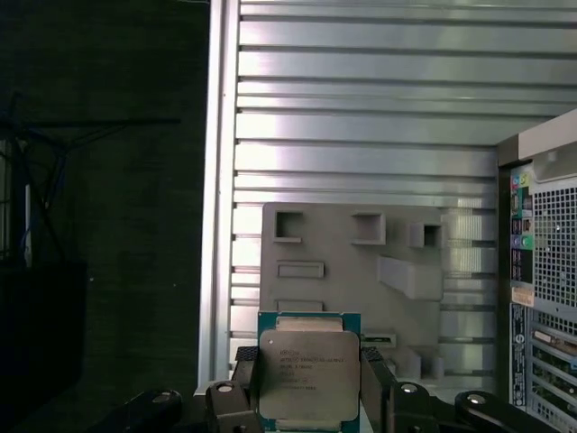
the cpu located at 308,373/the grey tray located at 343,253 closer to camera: the cpu
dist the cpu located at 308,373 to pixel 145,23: 1.48 m
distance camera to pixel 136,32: 1.29 m
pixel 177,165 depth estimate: 1.28 m
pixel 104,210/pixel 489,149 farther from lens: pixel 104,210
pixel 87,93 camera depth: 1.29 m
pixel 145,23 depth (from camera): 1.29 m
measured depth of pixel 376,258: 0.43 m
